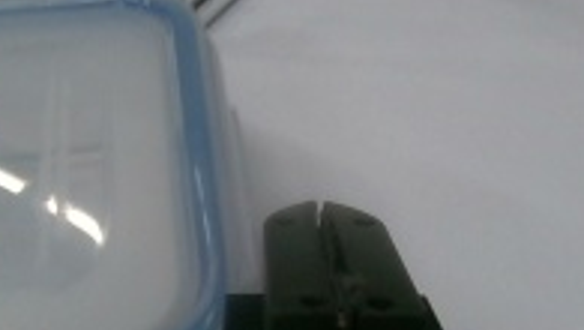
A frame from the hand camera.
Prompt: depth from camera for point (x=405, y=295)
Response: 7.9 cm.

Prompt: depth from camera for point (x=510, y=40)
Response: 21.0 cm.

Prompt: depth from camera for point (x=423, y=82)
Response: 19.7 cm.

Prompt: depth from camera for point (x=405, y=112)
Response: 18.9 cm.

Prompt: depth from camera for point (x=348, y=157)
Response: 17.8 cm.

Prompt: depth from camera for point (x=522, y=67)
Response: 20.3 cm.

